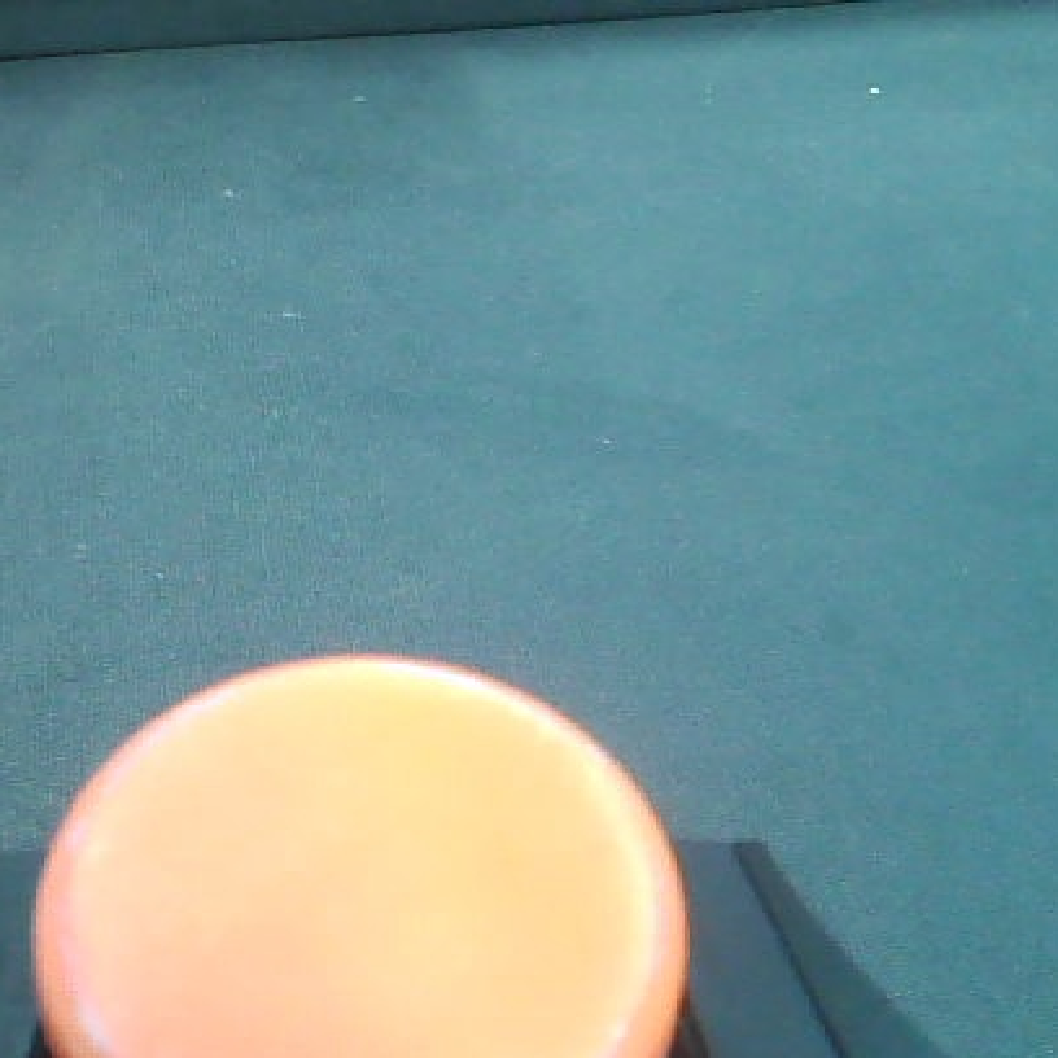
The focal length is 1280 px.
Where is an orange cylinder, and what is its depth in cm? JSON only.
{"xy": [359, 919], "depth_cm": 9.2}
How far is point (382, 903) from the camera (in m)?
0.093
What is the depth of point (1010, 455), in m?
0.566
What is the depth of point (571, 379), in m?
0.608
